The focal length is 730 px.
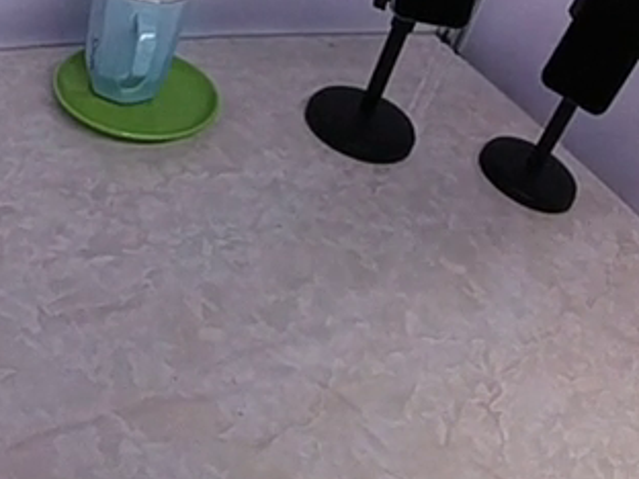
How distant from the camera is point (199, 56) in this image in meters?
0.730

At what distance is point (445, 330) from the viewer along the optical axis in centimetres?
53.9

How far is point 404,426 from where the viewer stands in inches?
18.11

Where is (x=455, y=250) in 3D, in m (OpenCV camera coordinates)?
(0.117, 0.010, 0.616)

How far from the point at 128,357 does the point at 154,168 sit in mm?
191

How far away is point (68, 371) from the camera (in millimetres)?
410

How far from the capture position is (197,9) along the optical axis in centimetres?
76.2

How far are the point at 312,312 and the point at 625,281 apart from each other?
0.343 m

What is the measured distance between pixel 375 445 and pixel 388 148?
1.076 feet

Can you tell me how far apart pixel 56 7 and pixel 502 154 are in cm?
48.5

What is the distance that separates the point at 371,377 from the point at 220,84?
0.354 m

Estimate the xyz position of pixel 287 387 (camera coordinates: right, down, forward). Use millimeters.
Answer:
(-20, 95, 455)

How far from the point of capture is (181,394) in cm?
42.6

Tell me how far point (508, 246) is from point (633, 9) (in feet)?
0.797

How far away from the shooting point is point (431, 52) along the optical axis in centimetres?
92.2

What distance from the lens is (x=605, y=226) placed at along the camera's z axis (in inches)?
28.83

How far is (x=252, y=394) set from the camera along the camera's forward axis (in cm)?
44.2

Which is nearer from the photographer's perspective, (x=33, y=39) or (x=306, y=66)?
(x=33, y=39)

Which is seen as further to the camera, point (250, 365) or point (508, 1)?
point (508, 1)

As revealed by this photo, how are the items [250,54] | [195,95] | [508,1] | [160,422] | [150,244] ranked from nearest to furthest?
[160,422], [150,244], [195,95], [250,54], [508,1]

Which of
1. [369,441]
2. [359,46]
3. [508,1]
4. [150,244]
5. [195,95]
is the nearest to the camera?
[369,441]

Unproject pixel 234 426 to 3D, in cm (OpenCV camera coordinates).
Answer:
(-5.1, 11.2, 42.1)

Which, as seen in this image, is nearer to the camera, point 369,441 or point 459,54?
point 369,441
